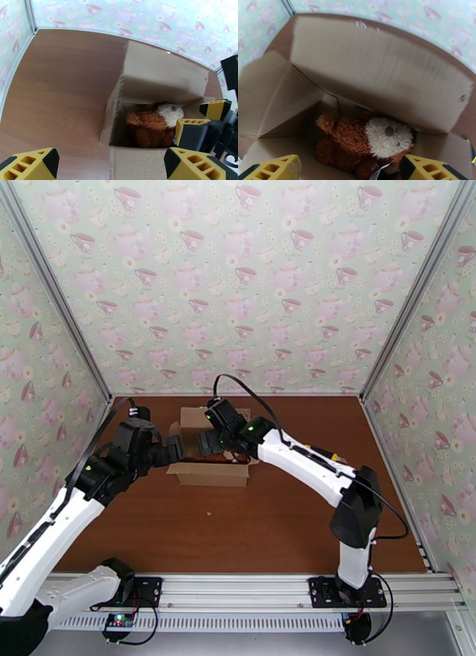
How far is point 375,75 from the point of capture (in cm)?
12.9

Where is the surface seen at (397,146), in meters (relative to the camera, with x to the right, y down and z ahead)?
(0.072, 0.075, 0.180)

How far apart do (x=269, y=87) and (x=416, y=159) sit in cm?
19.0

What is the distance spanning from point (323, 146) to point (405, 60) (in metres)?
0.183

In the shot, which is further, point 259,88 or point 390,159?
point 390,159

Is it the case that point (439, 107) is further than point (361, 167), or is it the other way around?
point (361, 167)

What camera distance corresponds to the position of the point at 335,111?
0.301 meters

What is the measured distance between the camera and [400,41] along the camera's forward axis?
10.2 centimetres

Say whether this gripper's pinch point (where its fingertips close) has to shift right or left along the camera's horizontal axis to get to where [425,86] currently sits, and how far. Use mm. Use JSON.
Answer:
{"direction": "right", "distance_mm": 72}

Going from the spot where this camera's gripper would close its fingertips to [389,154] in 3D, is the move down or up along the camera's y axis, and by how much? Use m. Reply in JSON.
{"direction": "down", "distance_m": 0.040}

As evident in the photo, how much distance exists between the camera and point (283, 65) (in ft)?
0.516

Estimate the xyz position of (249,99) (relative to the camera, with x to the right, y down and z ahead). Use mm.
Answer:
(-135, 0, 119)

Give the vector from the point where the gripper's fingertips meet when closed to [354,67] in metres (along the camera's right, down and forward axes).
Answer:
(0.000, -0.084, 0.045)

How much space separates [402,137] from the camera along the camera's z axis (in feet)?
0.599

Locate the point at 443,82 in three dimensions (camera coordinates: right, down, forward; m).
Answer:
(0.092, -0.017, 0.099)

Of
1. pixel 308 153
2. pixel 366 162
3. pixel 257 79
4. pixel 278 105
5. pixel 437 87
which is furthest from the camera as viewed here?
pixel 308 153

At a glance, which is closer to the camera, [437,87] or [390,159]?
[437,87]

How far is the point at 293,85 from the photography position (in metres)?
0.192

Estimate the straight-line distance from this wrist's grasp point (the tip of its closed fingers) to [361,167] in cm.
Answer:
12.3

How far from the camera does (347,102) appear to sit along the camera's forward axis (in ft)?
0.994

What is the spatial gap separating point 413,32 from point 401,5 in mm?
122

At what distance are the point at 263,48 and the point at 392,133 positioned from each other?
629mm

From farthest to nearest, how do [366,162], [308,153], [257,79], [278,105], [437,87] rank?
[308,153], [366,162], [278,105], [257,79], [437,87]

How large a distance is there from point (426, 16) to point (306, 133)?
510 millimetres

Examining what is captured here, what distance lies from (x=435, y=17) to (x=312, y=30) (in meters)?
0.389

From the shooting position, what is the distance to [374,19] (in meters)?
0.405

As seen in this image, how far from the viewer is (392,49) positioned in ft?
0.360
